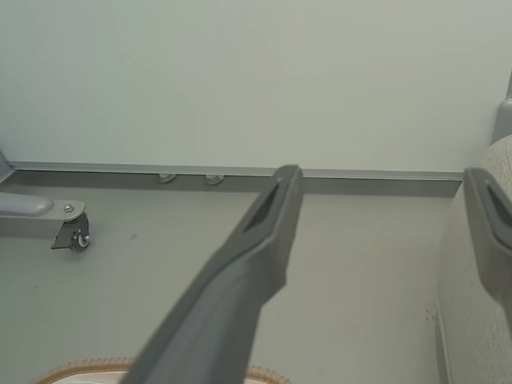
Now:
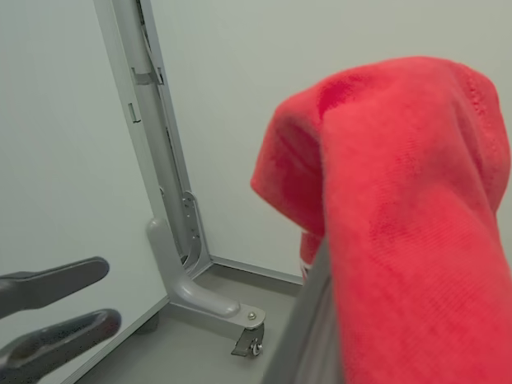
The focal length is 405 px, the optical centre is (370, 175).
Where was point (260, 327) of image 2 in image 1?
[81, 218]
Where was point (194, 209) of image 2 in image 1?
out of view
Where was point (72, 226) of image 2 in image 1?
out of view
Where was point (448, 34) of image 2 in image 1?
out of view
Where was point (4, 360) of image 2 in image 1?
out of view
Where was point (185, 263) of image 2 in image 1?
out of view
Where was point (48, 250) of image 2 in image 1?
out of view
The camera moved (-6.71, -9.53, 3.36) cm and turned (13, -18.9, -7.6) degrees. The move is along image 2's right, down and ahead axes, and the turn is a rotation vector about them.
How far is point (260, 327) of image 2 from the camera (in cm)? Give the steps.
In image 1: (81, 218)
Lens distortion: too large to triangulate
Depth by eye ≈ 78.7 cm
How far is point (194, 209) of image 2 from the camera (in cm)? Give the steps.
In image 1: out of view, so can't triangulate
Depth by eye ≈ 91.4 cm
